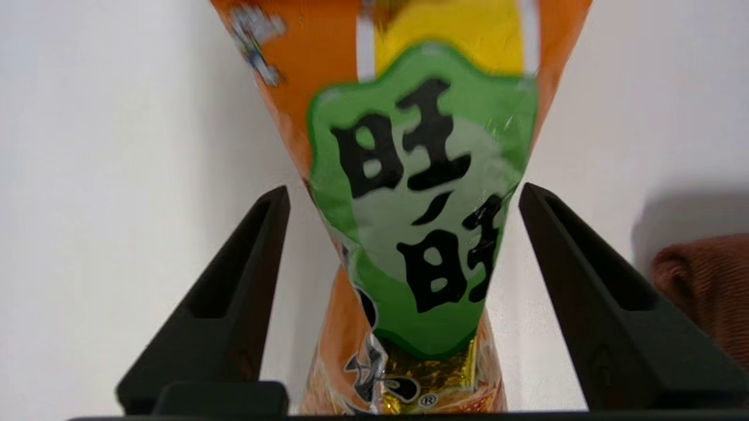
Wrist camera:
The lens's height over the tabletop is 0.165 m.
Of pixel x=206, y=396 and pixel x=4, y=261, pixel x=4, y=261 is lower.
